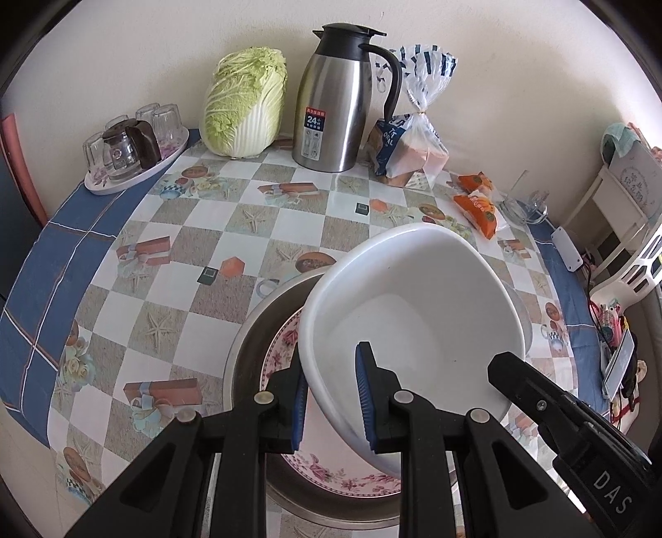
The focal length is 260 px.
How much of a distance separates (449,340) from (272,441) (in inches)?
4.58

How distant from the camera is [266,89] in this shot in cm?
29.8

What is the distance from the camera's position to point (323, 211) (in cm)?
36.2

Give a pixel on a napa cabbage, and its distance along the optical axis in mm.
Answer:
[244, 104], 302 mm

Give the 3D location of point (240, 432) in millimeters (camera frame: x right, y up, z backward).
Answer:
(-25, -42, -60)

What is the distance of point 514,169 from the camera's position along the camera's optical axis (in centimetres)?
47.5

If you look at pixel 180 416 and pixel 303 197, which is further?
pixel 303 197

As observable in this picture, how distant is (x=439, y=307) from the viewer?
0.14 meters

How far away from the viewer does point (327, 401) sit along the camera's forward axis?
8.0 cm

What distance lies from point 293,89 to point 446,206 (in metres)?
0.38

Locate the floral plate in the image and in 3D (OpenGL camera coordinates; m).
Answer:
[281,344], at (-0.038, -0.048, -0.196)

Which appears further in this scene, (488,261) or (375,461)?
(488,261)

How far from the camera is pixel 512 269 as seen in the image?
0.37 metres

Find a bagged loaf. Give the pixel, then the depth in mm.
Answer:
(414, 145), 347 mm

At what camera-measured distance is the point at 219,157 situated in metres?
0.41

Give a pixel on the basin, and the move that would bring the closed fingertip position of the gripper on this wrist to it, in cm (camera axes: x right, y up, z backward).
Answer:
(248,344), offset (-6.2, -1.1, -5.5)

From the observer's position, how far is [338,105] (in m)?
0.33

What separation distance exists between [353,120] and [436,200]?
21.1 centimetres

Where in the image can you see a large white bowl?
[414, 298]

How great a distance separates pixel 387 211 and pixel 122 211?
44.6cm

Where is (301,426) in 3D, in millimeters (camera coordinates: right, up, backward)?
(-10, -47, -74)

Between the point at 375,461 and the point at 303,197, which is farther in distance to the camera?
the point at 303,197

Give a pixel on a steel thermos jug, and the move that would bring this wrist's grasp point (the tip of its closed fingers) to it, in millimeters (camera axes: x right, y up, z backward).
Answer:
(335, 99), offset (9, 321, -189)
